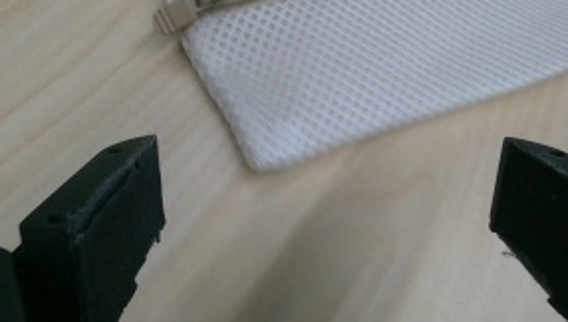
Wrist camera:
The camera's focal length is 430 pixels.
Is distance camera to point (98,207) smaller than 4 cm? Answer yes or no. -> no
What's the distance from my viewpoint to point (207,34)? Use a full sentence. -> The depth of point (207,34) is 16.0 cm.
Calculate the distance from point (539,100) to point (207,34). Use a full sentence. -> The vector from point (539,100) to point (207,34) has a length of 14.1 cm.
